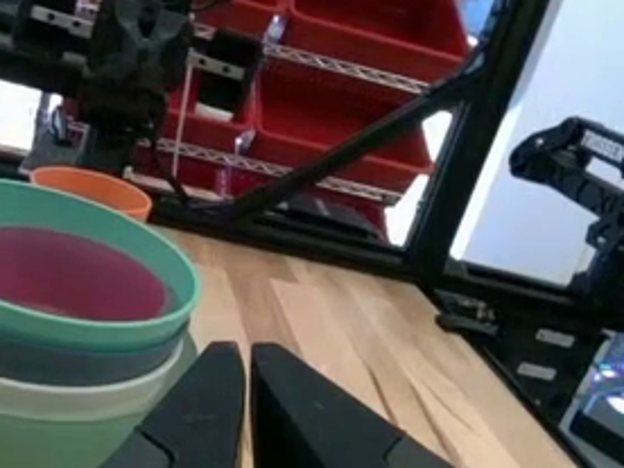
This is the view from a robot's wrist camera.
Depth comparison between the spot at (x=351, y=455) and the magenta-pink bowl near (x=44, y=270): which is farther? The magenta-pink bowl near (x=44, y=270)
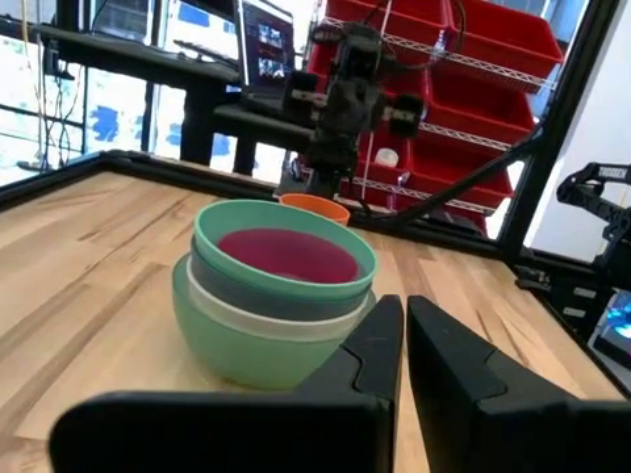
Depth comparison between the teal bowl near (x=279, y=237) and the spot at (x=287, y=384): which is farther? The teal bowl near (x=279, y=237)
